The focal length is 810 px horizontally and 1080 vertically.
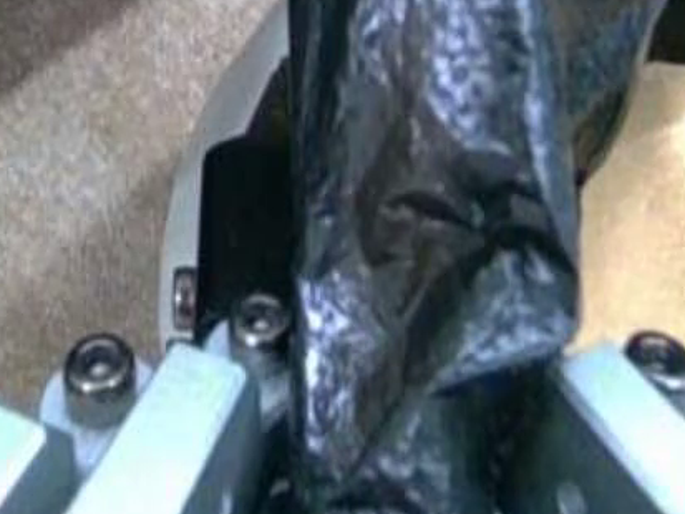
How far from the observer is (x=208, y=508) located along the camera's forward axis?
0.270ft

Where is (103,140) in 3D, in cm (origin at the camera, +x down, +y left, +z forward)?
(-4.5, 12.4, 40.7)

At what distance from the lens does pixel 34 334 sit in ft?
1.24

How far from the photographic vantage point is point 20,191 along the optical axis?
38.6 cm

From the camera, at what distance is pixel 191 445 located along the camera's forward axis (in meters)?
0.08

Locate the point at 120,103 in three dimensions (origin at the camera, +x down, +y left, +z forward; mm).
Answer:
(-60, 117, 414)

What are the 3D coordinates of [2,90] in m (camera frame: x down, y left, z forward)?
(-0.062, 0.173, 0.391)

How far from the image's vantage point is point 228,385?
0.09 metres

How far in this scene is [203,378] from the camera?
8.9 centimetres

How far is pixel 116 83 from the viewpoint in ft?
1.36

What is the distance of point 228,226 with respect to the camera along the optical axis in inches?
4.68

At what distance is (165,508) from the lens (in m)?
0.07
